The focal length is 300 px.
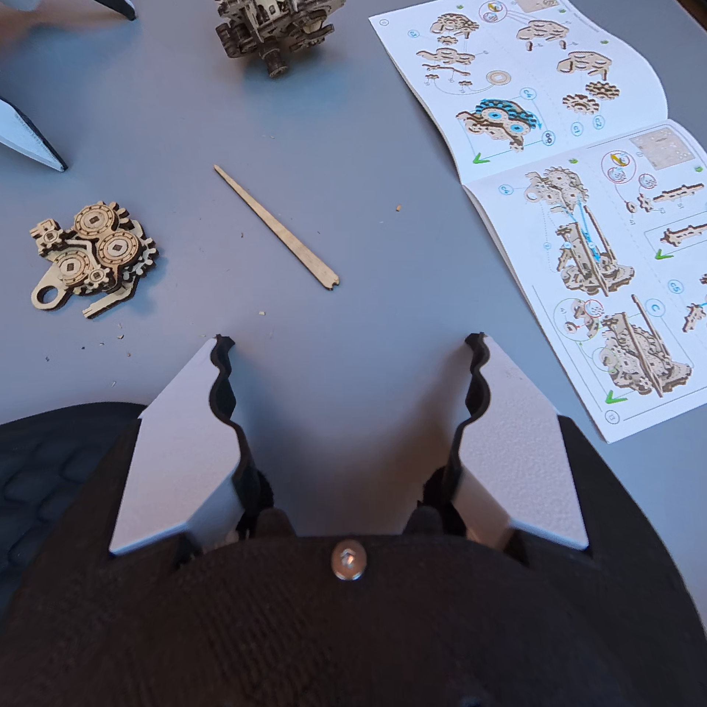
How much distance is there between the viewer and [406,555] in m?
0.051

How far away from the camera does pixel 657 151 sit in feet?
0.576

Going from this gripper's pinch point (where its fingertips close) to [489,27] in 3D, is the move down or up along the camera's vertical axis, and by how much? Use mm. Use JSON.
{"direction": "up", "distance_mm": 211}

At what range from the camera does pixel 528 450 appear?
2.91 inches

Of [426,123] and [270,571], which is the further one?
[426,123]

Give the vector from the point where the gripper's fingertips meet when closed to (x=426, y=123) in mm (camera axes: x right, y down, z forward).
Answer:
(47, -130, 32)

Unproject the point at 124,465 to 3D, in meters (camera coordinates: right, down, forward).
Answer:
(-0.054, 0.027, 0.070)

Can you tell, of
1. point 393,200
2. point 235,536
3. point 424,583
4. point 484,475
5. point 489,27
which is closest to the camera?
point 424,583

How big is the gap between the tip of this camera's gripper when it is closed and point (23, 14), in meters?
0.328

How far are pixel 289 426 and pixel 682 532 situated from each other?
0.176 metres

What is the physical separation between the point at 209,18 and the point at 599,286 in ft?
1.015

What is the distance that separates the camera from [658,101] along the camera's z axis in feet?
0.602

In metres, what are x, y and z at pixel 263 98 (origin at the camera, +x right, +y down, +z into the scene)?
(-0.058, -0.163, 0.190)

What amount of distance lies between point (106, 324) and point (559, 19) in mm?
350

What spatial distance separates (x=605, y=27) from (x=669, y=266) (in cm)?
18.6

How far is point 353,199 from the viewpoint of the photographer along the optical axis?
17.1 cm

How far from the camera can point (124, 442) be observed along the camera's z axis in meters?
0.076

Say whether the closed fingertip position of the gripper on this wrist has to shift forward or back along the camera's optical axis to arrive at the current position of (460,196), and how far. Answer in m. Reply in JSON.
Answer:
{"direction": "forward", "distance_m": 0.019}

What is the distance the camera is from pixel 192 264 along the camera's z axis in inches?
6.30

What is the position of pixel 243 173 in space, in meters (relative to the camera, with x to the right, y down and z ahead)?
(-0.065, -0.106, 0.175)

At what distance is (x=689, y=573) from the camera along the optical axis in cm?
12.3

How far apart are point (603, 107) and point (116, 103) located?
0.992 ft

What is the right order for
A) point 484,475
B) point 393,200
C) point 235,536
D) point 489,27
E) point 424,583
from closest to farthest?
point 424,583 < point 484,475 < point 235,536 < point 393,200 < point 489,27

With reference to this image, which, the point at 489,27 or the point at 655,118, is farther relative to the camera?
the point at 489,27

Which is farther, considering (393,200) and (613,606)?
(393,200)

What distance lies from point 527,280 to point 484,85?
13.2 cm

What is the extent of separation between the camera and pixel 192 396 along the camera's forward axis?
9.1 centimetres
